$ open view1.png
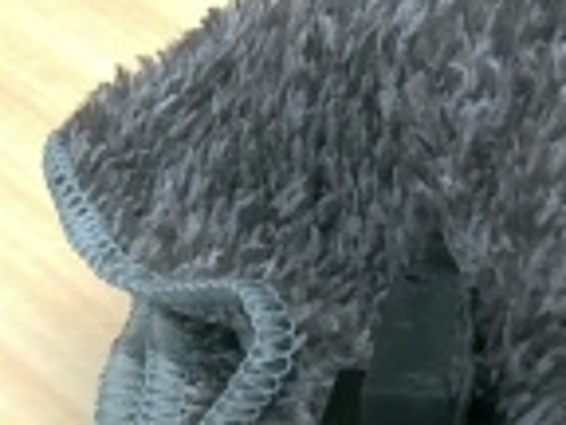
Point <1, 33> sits 22.8 centimeters from the camera.
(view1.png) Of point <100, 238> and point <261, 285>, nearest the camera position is point <261, 285>.
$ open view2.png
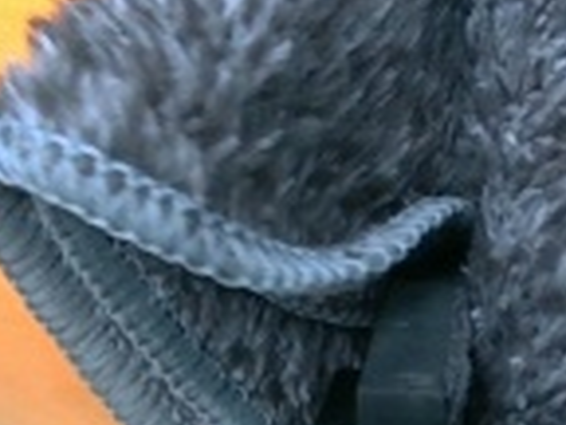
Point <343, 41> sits 8.8 centimeters from the camera.
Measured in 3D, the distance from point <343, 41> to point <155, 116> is 2.0 centimeters.
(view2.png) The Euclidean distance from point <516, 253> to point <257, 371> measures 3.2 centimeters.
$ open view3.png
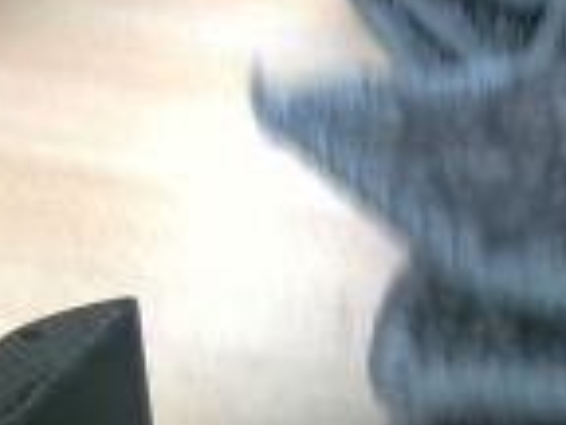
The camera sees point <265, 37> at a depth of 16.6 centimeters.
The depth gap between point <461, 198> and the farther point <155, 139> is 7.2 centimeters.
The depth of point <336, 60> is 15.9 centimeters.
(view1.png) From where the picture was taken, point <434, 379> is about 7.4 centimeters away.
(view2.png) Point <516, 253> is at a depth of 7.9 centimeters.
